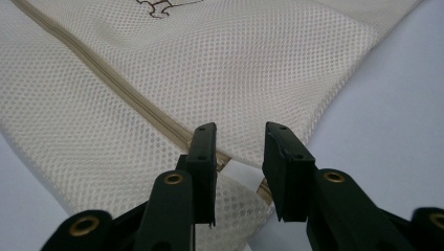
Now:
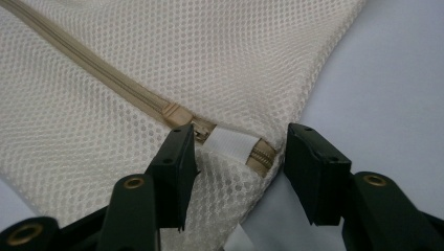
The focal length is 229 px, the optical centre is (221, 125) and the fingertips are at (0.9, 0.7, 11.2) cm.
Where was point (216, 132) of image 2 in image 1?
[231, 163]
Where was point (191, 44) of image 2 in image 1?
[214, 87]
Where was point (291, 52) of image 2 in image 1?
[296, 102]
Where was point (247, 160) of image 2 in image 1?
[257, 189]
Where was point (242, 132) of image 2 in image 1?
[253, 166]
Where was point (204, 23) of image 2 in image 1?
[226, 70]
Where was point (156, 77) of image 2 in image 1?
[183, 112]
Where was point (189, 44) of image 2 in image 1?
[212, 86]
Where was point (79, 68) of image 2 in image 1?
[118, 98]
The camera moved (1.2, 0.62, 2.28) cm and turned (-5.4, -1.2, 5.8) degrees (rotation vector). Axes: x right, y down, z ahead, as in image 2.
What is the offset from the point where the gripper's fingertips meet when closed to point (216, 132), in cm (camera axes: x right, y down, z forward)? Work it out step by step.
In image 1: (231, 163)
Lens distortion: small
Without the rotation = (231, 163) rotated by (5.4, 1.2, -5.8) degrees = (238, 140)
Shift in x = 238 - 216 = 22 px
Pixels from centre = 238 - 221 = 17 px
Depth = (focal length * move right - pixels from centre * move ahead) / shift = (229 * 1.2 - 17 * 2.28) / 22 = (274.8 - 38.76) / 22 = 236.04 / 22 = 10.7 cm
Right of the camera = (x - centre x) * depth / focal length = (216 - 221) * 10.7 / 229 = -0.2 cm
Down from the camera = (y - centre y) * depth / focal length = (132 - 125) * 10.7 / 229 = 0.3 cm
From the fingertips = (right, down, depth) - fingertips = (-0.2, 0.3, 10.7) - (0.9, 0.7, 11.2) = (-1.1, -0.4, -0.5) cm
Would closing now pinch that exact spot? yes
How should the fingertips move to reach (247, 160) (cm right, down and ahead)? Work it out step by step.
In image 1: (257, 189)
Lens distortion: small
Without the rotation = (257, 189) rotated by (5.4, 1.2, -5.8) degrees = (266, 162)
Shift in x = 266 - 247 = 19 px
Pixels from centre = 266 - 221 = 45 px
Depth = (focal length * move right - pixels from centre * move ahead) / shift = (229 * 1.2 - 45 * 2.28) / 19 = (274.8 - 102.6) / 19 = 172.2 / 19 = 9.1 cm
Right of the camera = (x - centre x) * depth / focal length = (247 - 221) * 9.1 / 229 = 1.0 cm
Down from the camera = (y - centre y) * depth / focal length = (160 - 125) * 9.1 / 229 = 1.4 cm
From the fingertips = (right, down, depth) - fingertips = (1.0, 1.4, 9.1) - (0.9, 0.7, 11.2) = (0.1, 0.7, -2.1) cm
Would closing now pinch that exact spot? yes
